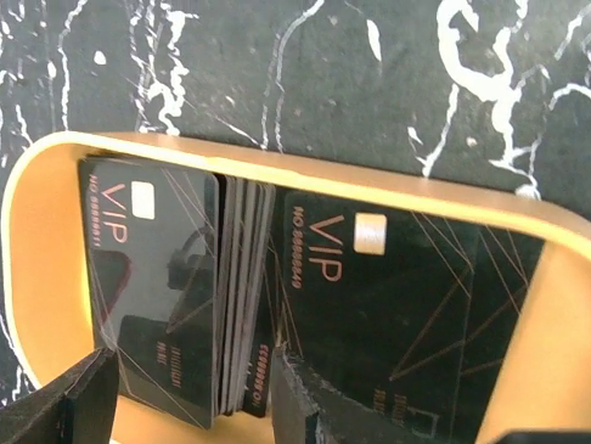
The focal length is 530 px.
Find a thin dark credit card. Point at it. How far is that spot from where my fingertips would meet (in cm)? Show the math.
Where the fingertips would meet: at (190, 360), depth ≈ 14.9 cm
Thin dark credit card: at (377, 260), depth ≈ 14.9 cm
Forward = object depth - fingertip depth = 14.9 - 14.9 = 0.0 cm
Right of the fingertips ≈ 5.3 cm
Down from the fingertips ≈ -2.8 cm
Straight-line distance = sqrt(forward^2 + right^2 + down^2) = sqrt(0.0^2 + 5.3^2 + (-2.8)^2) = 6.0 cm
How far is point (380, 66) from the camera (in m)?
0.143
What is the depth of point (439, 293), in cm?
14.3
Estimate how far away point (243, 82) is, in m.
0.166
